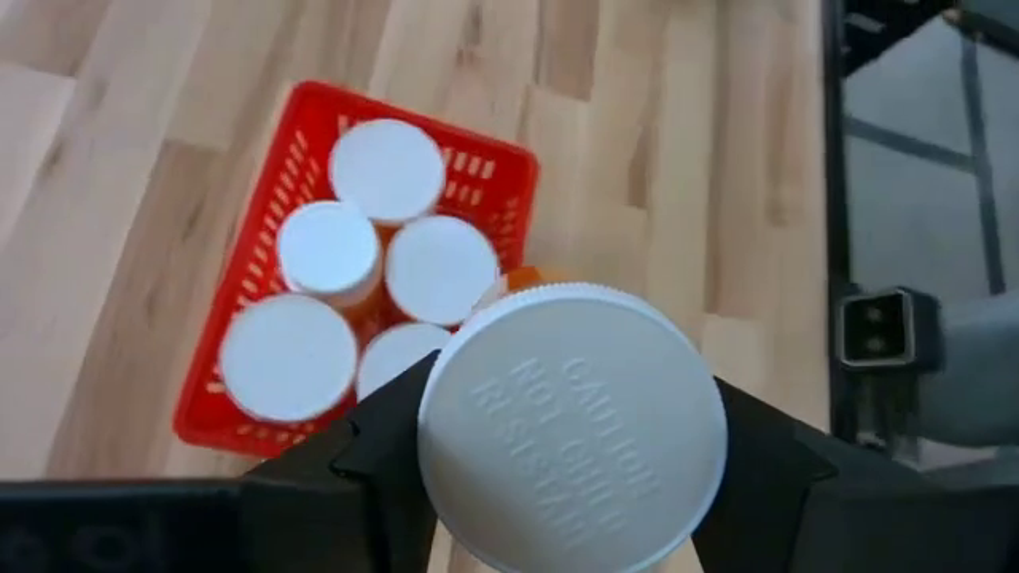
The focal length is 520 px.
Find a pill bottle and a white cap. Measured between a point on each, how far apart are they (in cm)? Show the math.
Pill bottle: pixel (440, 255), depth: about 20.7 cm
White cap: pixel (575, 438), depth: about 7.5 cm
Offset across the image: about 5.2 cm
Depth offset = 20.7 - 7.5 = 13.2 cm
Distance = sqrt(offset across the image^2 + depth offset^2) = sqrt(5.2^2 + 13.2^2) = 14.2 cm
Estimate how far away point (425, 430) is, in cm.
7.6
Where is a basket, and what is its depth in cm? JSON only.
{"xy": [489, 166], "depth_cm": 23.9}
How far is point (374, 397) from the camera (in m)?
0.08
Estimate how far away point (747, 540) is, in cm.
7.3
